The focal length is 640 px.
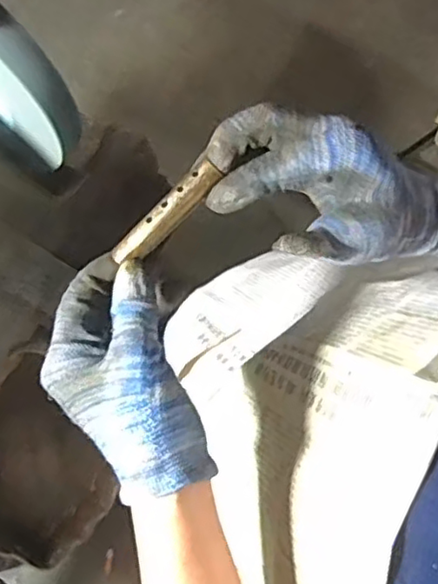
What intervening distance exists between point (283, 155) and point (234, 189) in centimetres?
3.1

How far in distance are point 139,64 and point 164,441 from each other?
1.319 m

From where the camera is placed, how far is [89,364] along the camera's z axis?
33.5 centimetres

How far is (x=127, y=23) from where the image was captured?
58.64 inches

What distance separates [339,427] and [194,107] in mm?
1273

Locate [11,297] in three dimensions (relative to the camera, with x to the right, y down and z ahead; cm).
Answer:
(-19.5, 0.5, 59.5)

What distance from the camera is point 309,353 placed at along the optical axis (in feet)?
1.364

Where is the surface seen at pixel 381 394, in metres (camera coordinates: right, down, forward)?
(0.081, 0.051, 0.336)

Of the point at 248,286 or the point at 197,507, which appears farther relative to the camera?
the point at 248,286

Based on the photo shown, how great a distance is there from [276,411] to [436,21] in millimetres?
1540

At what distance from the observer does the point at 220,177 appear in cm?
33.9

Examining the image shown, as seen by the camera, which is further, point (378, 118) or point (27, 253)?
point (378, 118)

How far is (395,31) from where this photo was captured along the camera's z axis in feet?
5.187

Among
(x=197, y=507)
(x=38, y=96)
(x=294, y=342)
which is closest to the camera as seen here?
(x=197, y=507)

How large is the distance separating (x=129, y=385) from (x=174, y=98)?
1291 millimetres

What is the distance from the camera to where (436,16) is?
165.0 cm

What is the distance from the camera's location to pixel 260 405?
1.428 ft

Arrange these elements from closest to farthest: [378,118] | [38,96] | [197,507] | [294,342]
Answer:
1. [197,507]
2. [38,96]
3. [294,342]
4. [378,118]

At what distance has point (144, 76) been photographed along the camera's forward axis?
148.4cm

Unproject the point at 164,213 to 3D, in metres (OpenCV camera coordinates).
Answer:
(-0.030, -0.043, 0.345)

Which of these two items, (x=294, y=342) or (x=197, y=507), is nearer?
(x=197, y=507)

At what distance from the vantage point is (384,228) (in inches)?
12.94

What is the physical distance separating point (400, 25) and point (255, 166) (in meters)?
1.463
